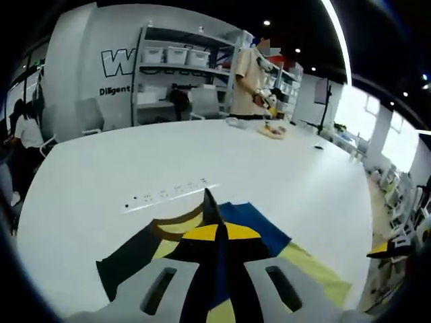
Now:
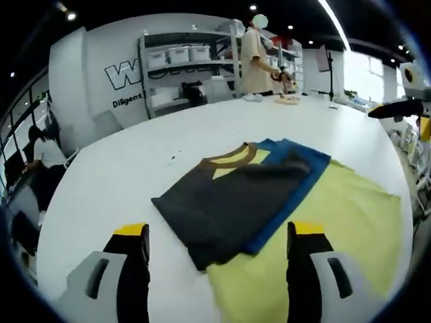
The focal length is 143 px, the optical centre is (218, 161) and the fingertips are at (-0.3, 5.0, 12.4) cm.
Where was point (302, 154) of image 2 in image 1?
[259, 233]
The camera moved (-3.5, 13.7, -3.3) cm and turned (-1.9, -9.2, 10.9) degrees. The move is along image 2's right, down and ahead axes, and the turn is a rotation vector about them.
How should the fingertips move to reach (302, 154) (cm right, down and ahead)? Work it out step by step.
Match in image 1: (259, 233)
Lens distortion: too large to triangulate
Depth ≈ 28.7 cm
Right of the camera ≈ 19.0 cm
Down from the camera ≈ -1.6 cm
Offset = (right, down, depth) - fingertips = (19.0, -1.6, 28.7) - (-0.3, 5.0, 12.4) = (19.3, -6.6, 16.3) cm
Between the fingers? no
